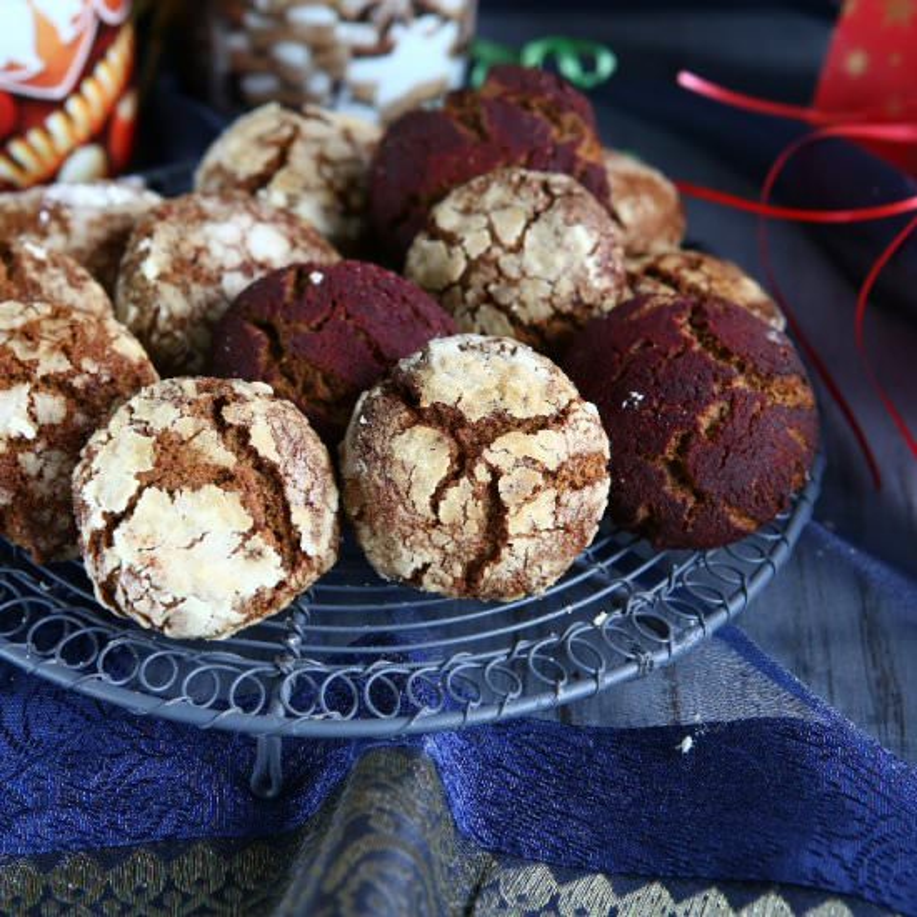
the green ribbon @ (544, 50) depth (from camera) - 511 mm
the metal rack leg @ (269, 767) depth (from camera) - 330 mm
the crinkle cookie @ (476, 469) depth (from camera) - 330 mm
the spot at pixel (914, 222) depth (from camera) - 413 mm
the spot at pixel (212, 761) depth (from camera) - 337 mm
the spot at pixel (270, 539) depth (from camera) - 323 mm
